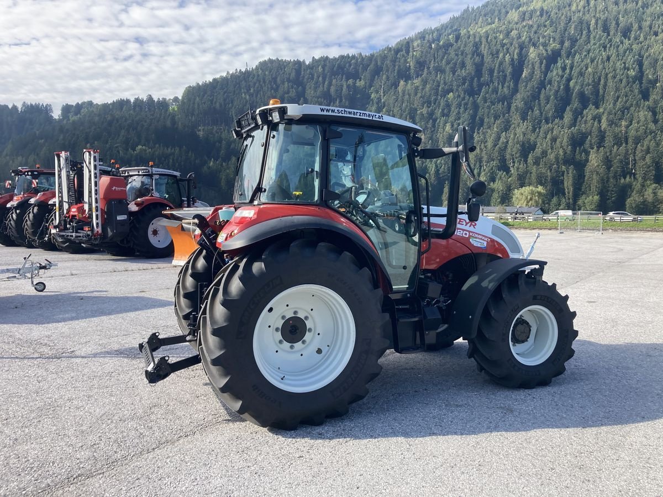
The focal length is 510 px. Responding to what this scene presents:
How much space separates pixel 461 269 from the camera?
4.77 meters

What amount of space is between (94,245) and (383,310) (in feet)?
37.4

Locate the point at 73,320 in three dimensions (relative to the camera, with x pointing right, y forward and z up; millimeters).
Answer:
(-3371, 6594, -934)

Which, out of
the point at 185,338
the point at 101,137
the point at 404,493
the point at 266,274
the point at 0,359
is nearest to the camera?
the point at 404,493

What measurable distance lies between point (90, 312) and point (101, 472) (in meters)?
4.81

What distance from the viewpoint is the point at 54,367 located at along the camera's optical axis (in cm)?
462

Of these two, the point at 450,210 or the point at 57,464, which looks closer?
the point at 57,464

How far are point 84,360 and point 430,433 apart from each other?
337cm

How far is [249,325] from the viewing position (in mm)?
3262

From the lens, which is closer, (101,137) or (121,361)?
(121,361)

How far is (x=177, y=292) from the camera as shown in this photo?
16.0ft

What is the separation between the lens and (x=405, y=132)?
167 inches

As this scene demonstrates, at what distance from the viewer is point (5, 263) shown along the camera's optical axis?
12625 mm

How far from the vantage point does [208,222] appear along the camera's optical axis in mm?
4398

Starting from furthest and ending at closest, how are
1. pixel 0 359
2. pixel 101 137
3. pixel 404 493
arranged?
pixel 101 137 → pixel 0 359 → pixel 404 493

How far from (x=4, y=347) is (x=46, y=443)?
9.27 feet

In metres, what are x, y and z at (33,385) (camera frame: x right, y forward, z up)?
(-2.42, 4.11, -1.12)

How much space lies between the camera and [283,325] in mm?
3545

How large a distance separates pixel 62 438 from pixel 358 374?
6.30ft

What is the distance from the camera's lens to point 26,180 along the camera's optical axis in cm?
1798

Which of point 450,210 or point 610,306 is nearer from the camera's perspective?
point 450,210

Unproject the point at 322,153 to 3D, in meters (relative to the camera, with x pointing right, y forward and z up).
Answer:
(-0.07, 3.82, 0.72)

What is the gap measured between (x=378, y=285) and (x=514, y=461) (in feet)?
4.99
